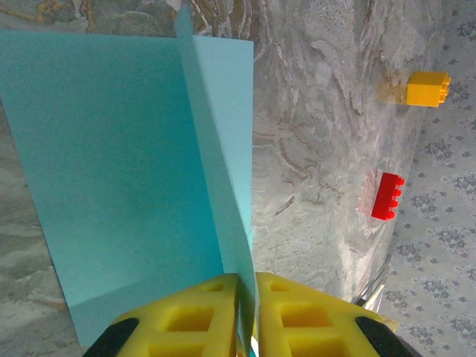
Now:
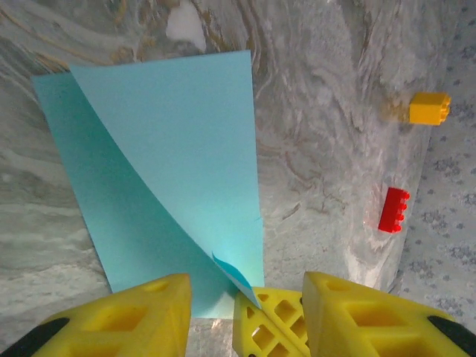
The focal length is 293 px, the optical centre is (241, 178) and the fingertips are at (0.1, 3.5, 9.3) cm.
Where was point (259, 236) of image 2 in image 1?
[250, 236]
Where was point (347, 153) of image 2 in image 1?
[345, 138]
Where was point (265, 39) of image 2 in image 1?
[257, 0]
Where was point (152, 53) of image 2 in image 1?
[104, 8]
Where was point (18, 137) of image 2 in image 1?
out of view
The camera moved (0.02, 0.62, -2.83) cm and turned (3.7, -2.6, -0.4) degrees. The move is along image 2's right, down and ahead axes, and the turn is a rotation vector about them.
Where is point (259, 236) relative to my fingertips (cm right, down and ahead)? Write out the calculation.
Match in image 1: (250, 236)
Lens distortion: small
With the camera's turn undone = (250, 236) rotated by (-3.7, 2.6, 0.4) degrees = (263, 256)
Disparity in y = 256 − 236 = 20 px
Pixels from centre = 256 − 178 = 78 px
Depth = (focal length × move down − pixels from centre × move ahead) / disparity = (293 × 0.62 − 78 × (-2.83)) / 20 = (181.66 − (-220.74)) / 20 = 402.4 / 20 = 20.1 cm
Right of the camera = (x − centre x) × depth / focal length = (259 − 241) × 20.1 / 293 = 1.2 cm
Down from the camera = (y − centre y) × depth / focal length = (236 − 178) × 20.1 / 293 = 4.0 cm
Offset = (right, down, depth) − fingertips = (1.2, 4.0, 20.1) − (0.1, 3.5, 9.3) = (1.1, 0.5, 10.8) cm
Between the fingers? no
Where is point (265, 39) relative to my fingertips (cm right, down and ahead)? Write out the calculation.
Match in image 1: (257, 0)
Lens distortion: small, but the shift is too small to rely on once the turn is undone
Depth ≈ 16.3 cm
Right of the camera = (x − centre x) × depth / focal length = (265 − 241) × 16.3 / 293 = 1.3 cm
Down from the camera = (y − centre y) × depth / focal length = (39 − 178) × 16.3 / 293 = -7.7 cm
Offset = (right, down, depth) − fingertips = (1.3, -7.7, 16.3) − (0.1, 3.5, 9.3) = (1.2, -11.2, 7.0) cm
Between the fingers? no
